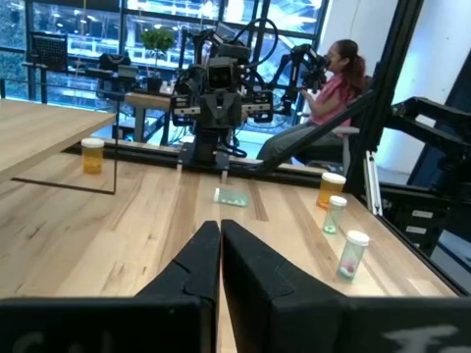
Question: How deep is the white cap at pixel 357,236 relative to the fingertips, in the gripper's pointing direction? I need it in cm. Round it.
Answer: 26 centimeters or so.

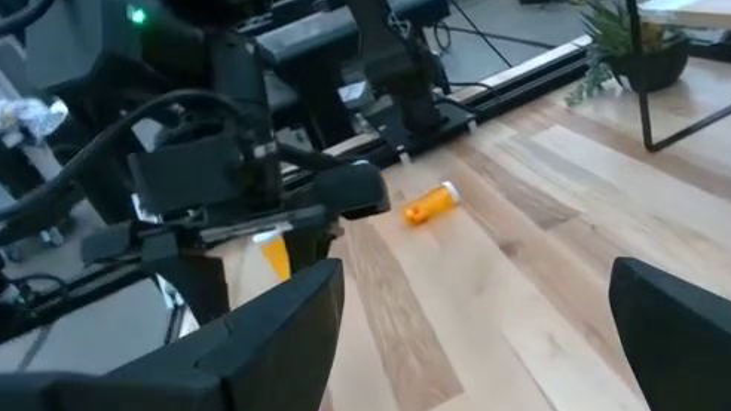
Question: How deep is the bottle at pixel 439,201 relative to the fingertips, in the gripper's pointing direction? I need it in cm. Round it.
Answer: 40 centimeters or so.

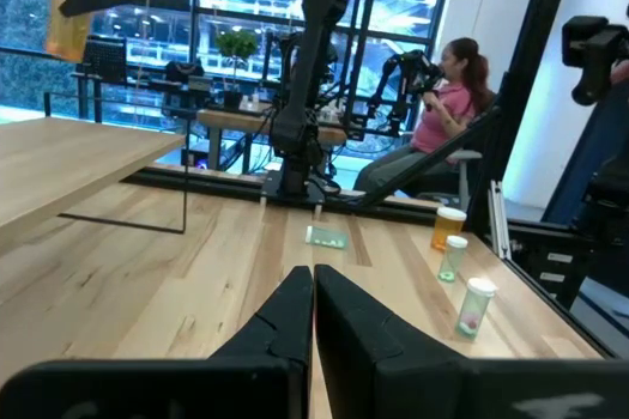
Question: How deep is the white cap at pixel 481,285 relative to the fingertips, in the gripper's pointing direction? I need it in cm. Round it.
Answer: 26 centimeters or so.

